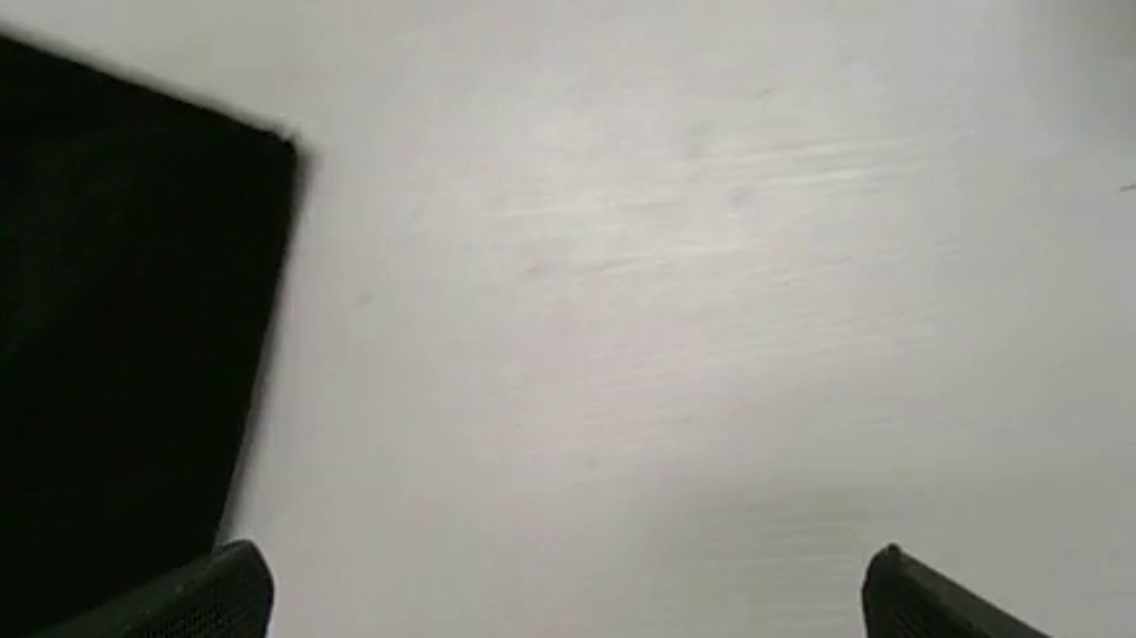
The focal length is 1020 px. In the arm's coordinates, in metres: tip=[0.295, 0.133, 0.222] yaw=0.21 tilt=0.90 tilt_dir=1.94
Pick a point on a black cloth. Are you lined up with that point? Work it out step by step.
Black cloth: pixel (32, 244)
Spot straight below the gripper: (704, 504)
Gap right in the picture: about -0.257 m
Gap up in the picture: about 0.098 m
Picture right, in the arm's axes = (cos(yaw), sin(yaw)) = (cos(0.21), sin(0.21)) = (0.978, 0.208)
Picture up, in the arm's axes = (-sin(yaw), cos(yaw)) = (-0.208, 0.978)
Move = gap right * picture right + gap up * picture up = -0.257 * (0.978, 0.208) + 0.098 * (-0.208, 0.978) = (-0.272, 0.042) m
Target = tip + move = (0.295, 0.133) + (-0.272, 0.042) = (0.023, 0.175) m
Length of the move = sqrt((-0.272)^2 + 0.042^2) = 0.275 m
Lined up (within 0.02 m)? 0.275 >= 0.02, so no
